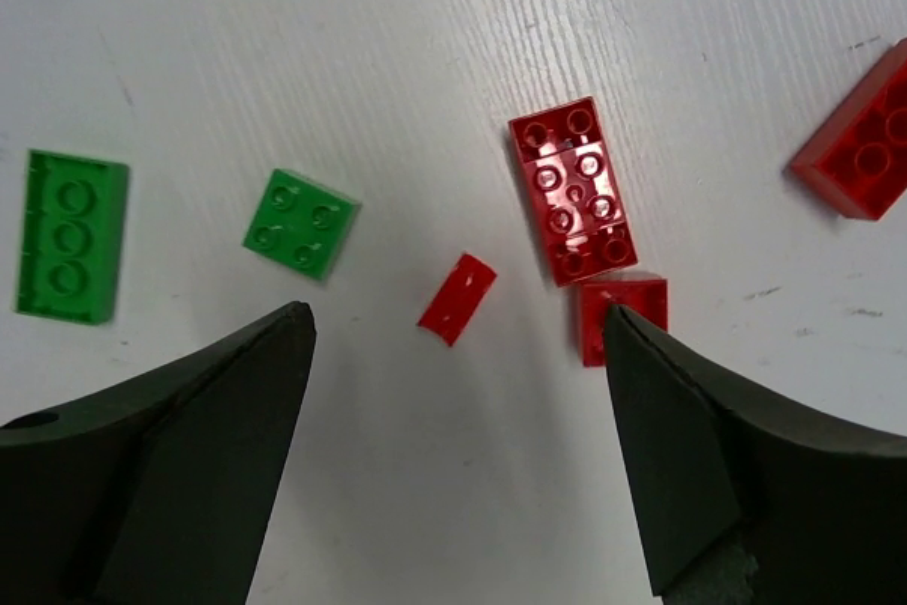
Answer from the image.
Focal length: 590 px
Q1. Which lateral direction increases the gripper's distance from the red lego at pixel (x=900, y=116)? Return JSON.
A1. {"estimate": "left"}

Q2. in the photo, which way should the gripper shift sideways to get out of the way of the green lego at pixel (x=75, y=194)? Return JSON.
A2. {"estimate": "right"}

